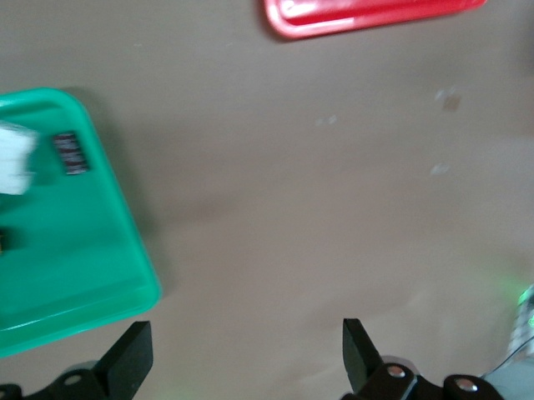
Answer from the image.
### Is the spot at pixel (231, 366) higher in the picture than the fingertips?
no

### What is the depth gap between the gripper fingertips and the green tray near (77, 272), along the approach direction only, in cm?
30.3 cm

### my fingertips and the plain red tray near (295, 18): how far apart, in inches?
15.8 in

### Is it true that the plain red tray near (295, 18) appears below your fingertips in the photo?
no

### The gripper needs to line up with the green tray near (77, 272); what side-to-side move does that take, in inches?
10.8 in to the left

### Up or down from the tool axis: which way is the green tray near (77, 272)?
down

